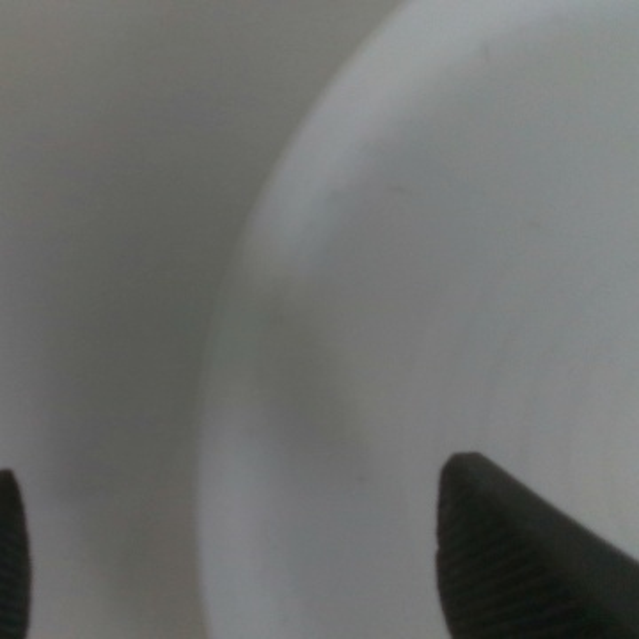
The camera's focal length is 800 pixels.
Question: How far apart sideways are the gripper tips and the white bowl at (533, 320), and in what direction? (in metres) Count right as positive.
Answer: +0.052

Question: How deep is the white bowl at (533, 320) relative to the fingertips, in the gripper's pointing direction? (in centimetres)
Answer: 3.2

